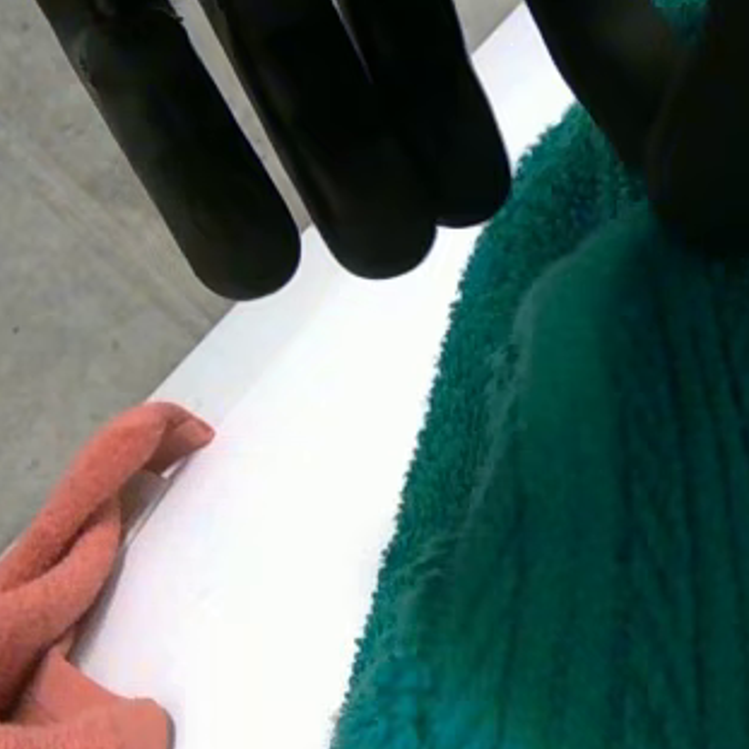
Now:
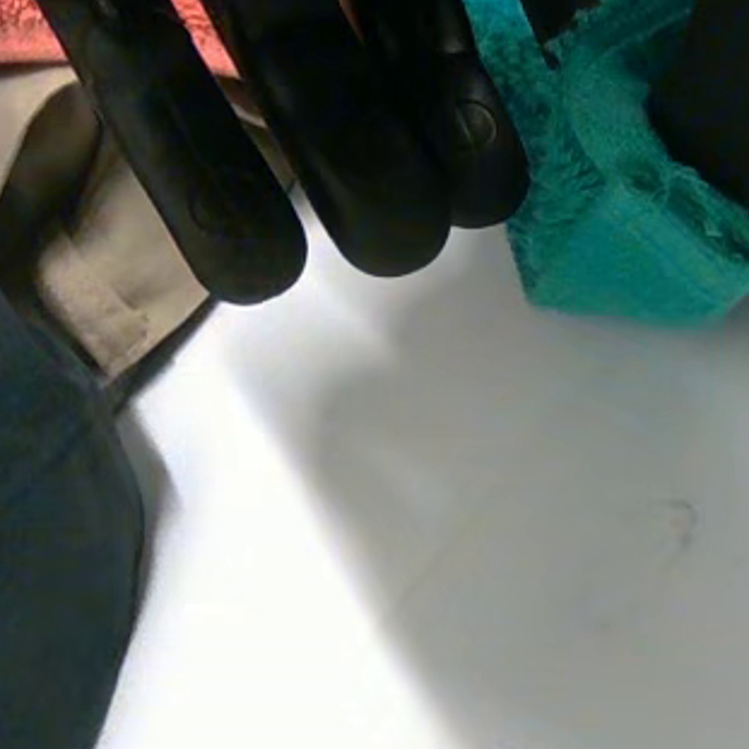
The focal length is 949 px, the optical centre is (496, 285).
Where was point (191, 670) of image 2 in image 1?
out of view
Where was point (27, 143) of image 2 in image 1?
out of view
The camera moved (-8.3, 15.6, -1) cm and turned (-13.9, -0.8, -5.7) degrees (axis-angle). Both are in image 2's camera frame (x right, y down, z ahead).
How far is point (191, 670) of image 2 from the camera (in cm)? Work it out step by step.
Same point in image 1: out of view, so can't triangulate
Estimated depth ≈ 16.0 cm
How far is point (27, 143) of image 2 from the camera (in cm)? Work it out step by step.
Same point in image 1: out of view, so can't triangulate
Estimated depth ≈ 19.1 cm
